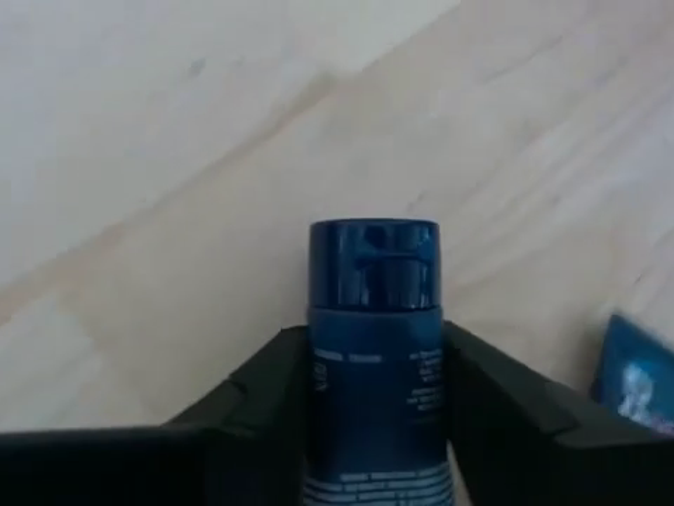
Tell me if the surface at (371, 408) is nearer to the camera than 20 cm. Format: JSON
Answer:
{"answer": true}
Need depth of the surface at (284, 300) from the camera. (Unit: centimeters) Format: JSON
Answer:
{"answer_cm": 11.2}
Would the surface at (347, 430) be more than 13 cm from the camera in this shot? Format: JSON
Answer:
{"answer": false}
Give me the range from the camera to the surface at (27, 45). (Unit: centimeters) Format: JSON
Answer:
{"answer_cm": 11.3}
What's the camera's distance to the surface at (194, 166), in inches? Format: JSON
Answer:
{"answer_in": 4.5}
